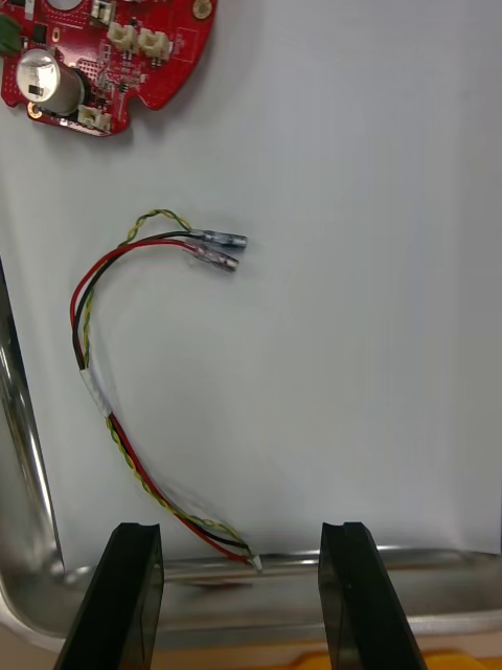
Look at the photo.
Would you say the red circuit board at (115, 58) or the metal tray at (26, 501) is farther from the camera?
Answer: The metal tray
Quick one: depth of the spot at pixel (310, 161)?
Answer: ~15.7 centimeters
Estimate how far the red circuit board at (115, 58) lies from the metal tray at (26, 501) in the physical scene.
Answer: ~18.7 centimeters
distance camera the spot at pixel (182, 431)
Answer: ~18.8 centimeters
